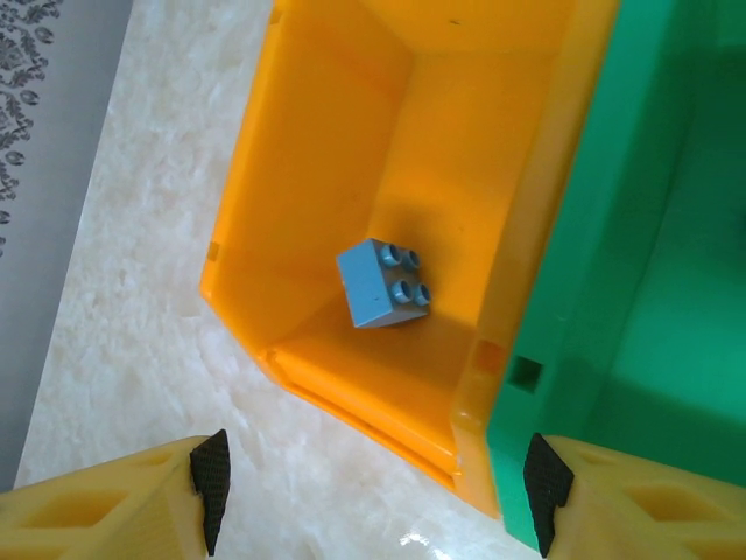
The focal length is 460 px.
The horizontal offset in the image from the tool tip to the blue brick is 0.1 cm left.
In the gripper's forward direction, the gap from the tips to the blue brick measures 10.0 cm.
